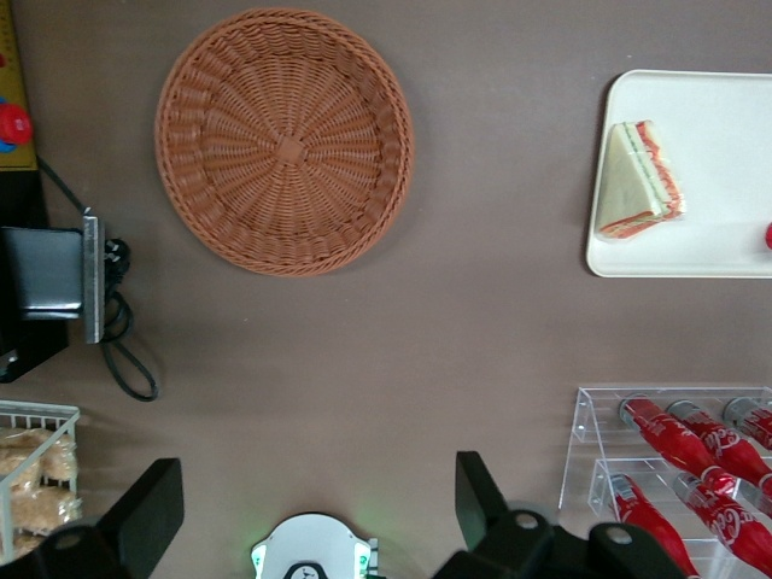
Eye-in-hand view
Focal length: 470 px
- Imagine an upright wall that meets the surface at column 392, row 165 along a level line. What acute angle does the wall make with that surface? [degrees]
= 38
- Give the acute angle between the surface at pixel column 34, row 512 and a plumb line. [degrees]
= 76
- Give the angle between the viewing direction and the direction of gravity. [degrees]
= 15
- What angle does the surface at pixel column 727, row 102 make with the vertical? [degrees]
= 90
